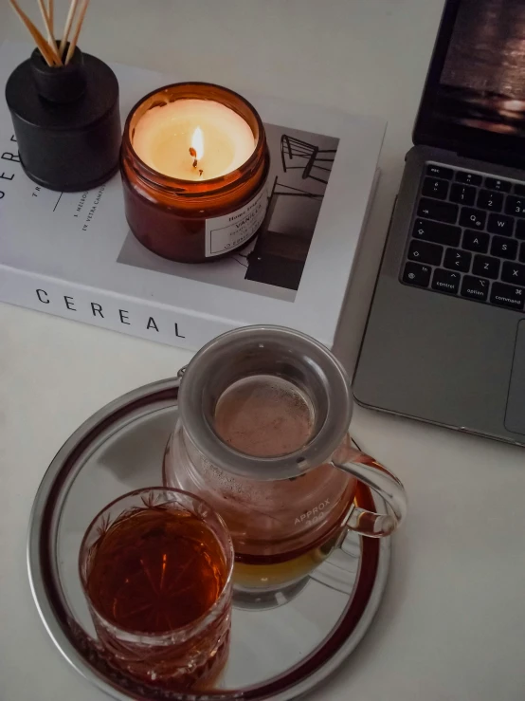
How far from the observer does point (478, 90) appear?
53 cm

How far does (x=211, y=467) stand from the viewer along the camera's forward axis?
351mm

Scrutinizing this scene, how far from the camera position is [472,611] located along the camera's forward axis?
427mm

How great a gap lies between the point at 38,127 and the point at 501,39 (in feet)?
1.03

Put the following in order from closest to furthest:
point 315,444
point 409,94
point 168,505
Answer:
point 315,444, point 168,505, point 409,94

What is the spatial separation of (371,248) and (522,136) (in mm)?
134

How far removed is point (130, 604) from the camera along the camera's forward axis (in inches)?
15.0

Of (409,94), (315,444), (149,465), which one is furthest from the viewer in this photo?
(409,94)

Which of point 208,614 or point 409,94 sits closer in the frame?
point 208,614

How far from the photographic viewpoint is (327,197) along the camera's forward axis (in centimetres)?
52

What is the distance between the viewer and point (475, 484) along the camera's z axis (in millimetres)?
466

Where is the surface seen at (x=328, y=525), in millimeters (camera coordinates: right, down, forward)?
(33, 88, 375)

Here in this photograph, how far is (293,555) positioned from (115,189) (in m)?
0.28

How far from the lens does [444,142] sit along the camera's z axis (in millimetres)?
551

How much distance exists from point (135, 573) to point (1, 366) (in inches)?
7.1

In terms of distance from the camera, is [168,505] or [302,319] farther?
[302,319]

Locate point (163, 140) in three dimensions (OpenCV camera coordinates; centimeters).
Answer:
(-6, -14, 49)

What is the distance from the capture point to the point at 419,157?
55 cm

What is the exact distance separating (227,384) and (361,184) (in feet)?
0.75

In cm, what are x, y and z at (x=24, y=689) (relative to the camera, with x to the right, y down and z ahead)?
(-13, 18, 40)

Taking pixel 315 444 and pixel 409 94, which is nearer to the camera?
pixel 315 444

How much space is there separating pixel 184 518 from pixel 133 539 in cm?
3

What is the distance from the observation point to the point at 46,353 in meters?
0.50
